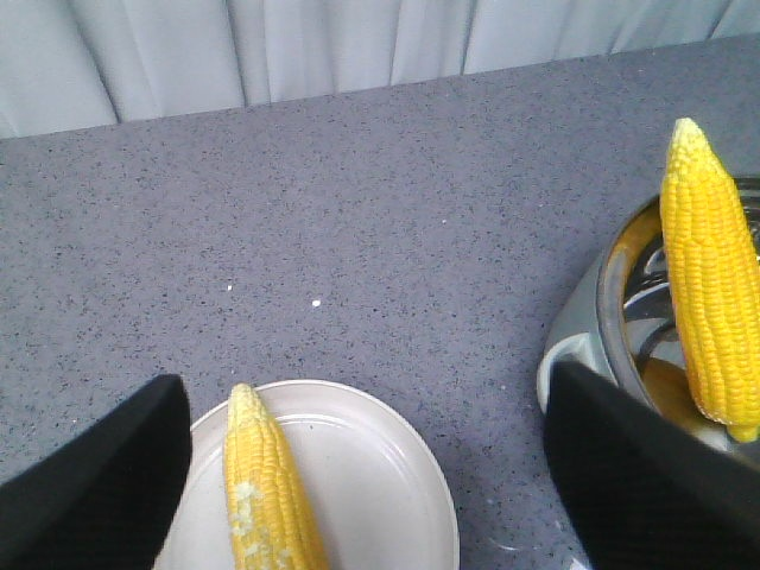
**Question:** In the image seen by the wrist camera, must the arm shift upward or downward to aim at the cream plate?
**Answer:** Down

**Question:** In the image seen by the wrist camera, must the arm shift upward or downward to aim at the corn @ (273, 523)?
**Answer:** Down

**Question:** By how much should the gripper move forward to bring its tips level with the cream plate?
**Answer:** 198mm

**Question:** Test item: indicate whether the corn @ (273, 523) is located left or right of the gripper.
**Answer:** Left

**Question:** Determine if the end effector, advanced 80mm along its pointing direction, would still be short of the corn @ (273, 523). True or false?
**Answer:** True

